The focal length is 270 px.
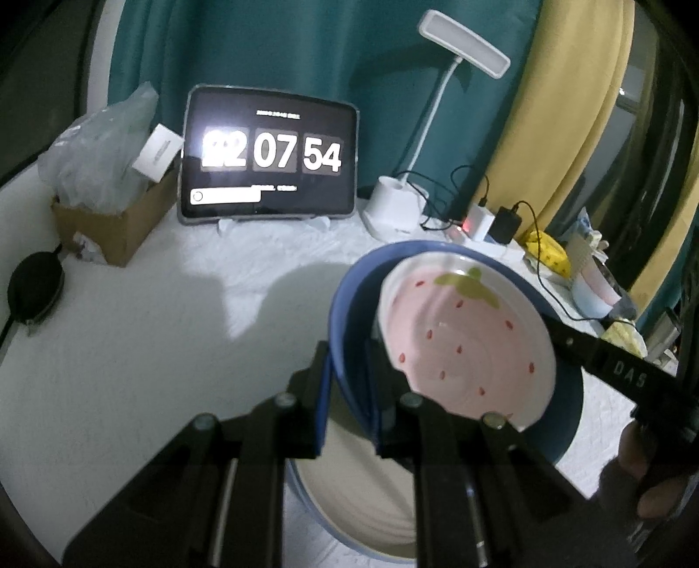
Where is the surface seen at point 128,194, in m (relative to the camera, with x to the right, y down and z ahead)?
(-0.215, -0.086, 0.186)

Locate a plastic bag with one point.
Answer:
(114,210)

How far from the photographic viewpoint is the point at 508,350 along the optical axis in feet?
0.51

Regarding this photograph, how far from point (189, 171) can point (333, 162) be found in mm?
198

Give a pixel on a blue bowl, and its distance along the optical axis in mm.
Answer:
(345, 315), 129 mm

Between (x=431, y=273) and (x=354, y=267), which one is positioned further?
(x=431, y=273)

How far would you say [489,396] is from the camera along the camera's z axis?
14.6 cm

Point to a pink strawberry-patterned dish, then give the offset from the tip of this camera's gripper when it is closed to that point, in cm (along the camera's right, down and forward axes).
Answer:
(463, 345), offset (8.4, 1.1, 4.8)

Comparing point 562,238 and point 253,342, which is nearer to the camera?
point 253,342

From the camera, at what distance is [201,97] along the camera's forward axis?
0.776 ft

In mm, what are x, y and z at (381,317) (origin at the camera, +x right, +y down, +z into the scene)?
(15, 16, 123)

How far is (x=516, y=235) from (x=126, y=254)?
27.67 inches

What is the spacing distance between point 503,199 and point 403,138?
248 mm

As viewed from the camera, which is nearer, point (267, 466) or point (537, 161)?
point (267, 466)

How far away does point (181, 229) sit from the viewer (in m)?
0.28

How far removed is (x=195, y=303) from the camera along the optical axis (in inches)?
8.55

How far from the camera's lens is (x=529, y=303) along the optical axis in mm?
154

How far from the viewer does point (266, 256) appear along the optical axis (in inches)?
11.51

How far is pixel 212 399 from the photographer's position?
16.1cm

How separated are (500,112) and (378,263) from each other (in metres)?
0.46
